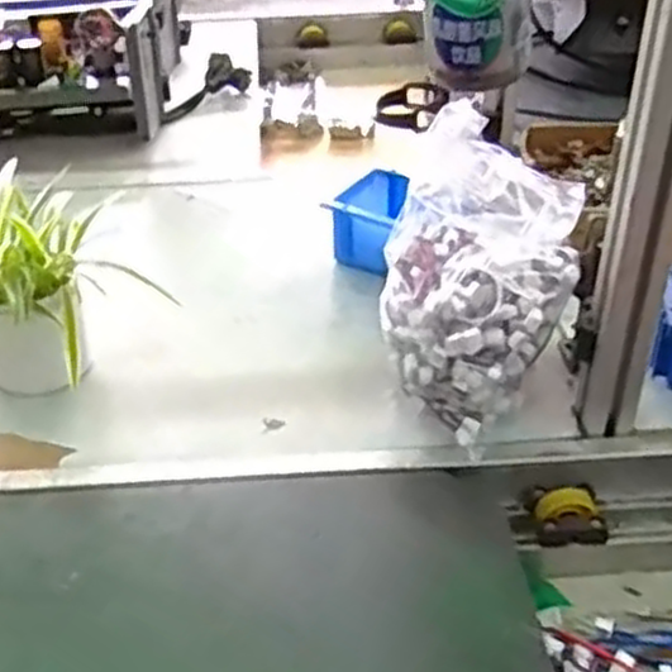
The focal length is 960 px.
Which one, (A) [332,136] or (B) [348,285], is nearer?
(B) [348,285]

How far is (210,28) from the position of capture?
1579 millimetres

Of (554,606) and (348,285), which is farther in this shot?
(348,285)

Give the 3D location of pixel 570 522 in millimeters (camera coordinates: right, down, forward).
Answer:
(182, 145, 752)

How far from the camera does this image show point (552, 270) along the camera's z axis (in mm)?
774

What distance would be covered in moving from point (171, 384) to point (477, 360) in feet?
0.916

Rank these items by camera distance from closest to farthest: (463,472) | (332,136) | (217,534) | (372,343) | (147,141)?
1. (217,534)
2. (463,472)
3. (372,343)
4. (147,141)
5. (332,136)

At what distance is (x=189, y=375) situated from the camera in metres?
0.863

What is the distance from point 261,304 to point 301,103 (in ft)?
2.202

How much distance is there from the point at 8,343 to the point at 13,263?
0.245 ft

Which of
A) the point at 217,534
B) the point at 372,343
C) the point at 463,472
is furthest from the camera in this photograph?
the point at 372,343

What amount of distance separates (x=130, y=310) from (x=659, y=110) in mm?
504

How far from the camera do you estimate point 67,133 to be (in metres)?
1.311

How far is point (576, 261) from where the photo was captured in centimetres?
78.6

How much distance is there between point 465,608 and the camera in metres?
0.659

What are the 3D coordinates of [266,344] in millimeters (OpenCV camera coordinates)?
(-66, 8, 905)

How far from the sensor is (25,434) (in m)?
0.803

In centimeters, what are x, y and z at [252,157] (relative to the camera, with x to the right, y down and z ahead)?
(-11.4, -24.3, 129.9)

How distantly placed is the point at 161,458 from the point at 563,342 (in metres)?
0.366

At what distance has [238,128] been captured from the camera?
1.341 meters

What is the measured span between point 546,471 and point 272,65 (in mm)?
1046

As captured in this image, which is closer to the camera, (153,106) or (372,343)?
(372,343)

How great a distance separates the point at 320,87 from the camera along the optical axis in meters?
1.583
